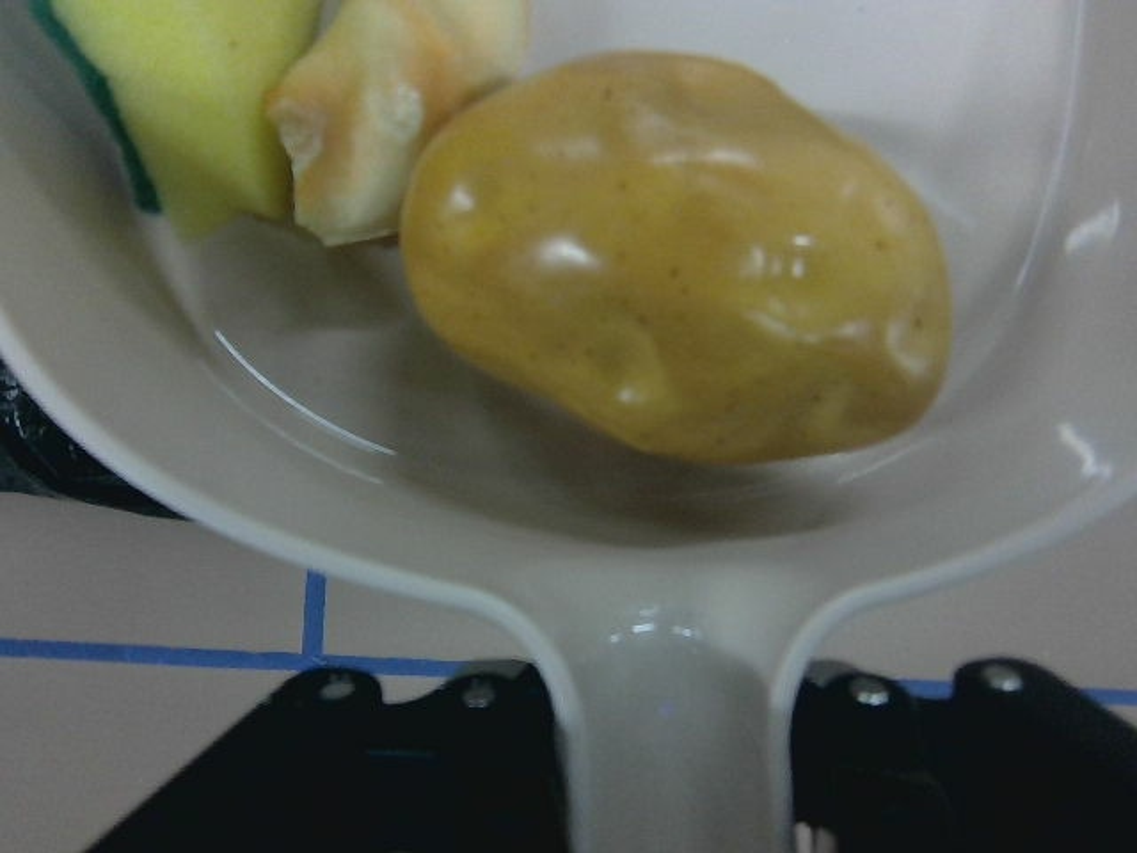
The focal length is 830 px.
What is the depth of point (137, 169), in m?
0.163
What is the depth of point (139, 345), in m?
0.156
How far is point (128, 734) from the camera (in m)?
0.404
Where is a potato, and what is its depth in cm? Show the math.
Pixel: (645, 240)
Opposite edges: (443, 130), (937, 386)
Size in pixels = √((937 - 443)² + (386 - 130)²) = 556 px
Actual size ≈ 10.0 cm
Distance from the camera = focal length · actual size / size in pixels = 830 · 10.0 / 556 = 14.9 cm
